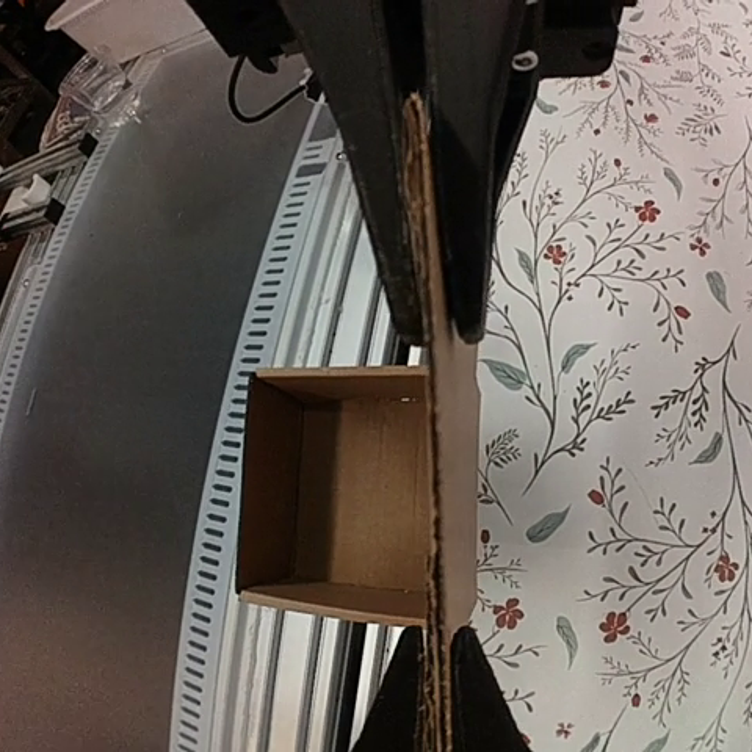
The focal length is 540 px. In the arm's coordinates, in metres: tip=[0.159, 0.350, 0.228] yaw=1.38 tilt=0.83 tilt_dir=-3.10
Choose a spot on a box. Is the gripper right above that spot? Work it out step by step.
Box: at (337, 486)
Going straight down, the gripper lands at: (533, 590)
Gap right in the picture ~ -0.094 m
Gap up in the picture ~ 0.060 m
Picture right, in the arm's axes = (cos(yaw), sin(yaw)) = (cos(1.38), sin(1.38)) = (0.190, 0.982)
Picture up, in the arm's axes = (-sin(yaw), cos(yaw)) = (-0.982, 0.190)
Move = gap right * picture right + gap up * picture up = -0.094 * (0.190, 0.982) + 0.060 * (-0.982, 0.190) = (-0.077, -0.081) m
Target = tip + move = (0.159, 0.350) + (-0.077, -0.081) = (0.082, 0.269) m
Length of the move = sqrt((-0.077)**2 + (-0.081)**2) = 0.112 m
Lined up (within 0.02 m)? 0.112 >= 0.02, so no
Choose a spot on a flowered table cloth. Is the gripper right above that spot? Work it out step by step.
Flowered table cloth: at (705, 368)
Going straight down, the gripper lands at: (533, 590)
Gap right in the picture ~ 0.121 m
Gap up in the picture ~ 0.124 m
Picture right, in the arm's axes = (cos(yaw), sin(yaw)) = (cos(1.38), sin(1.38)) = (0.190, 0.982)
Picture up, in the arm's axes = (-sin(yaw), cos(yaw)) = (-0.982, 0.190)
Move = gap right * picture right + gap up * picture up = 0.121 * (0.190, 0.982) + 0.124 * (-0.982, 0.190) = (-0.099, 0.142) m
Target = tip + move = (0.159, 0.350) + (-0.099, 0.142) = (0.060, 0.492) m
Length of the move = sqrt((-0.099)**2 + 0.142**2) = 0.173 m
Lined up (within 0.02 m)? 0.173 >= 0.02, so no
